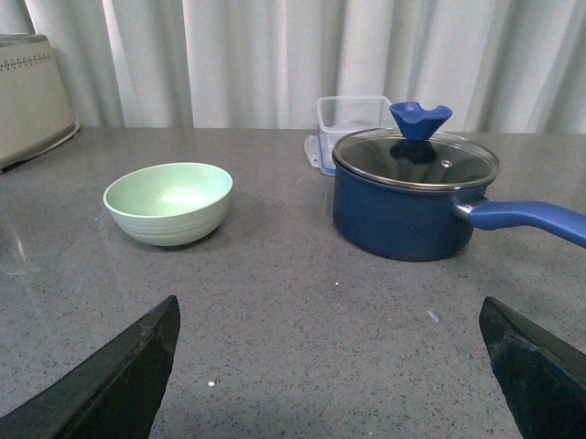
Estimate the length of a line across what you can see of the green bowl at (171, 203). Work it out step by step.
Real size ≈ 12.3 cm
Edge pixels: (105, 204), (229, 204)
Size in the image = 229 − 105 = 124 px
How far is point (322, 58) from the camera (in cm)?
69.4
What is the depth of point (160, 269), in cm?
35.9
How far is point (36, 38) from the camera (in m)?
0.623
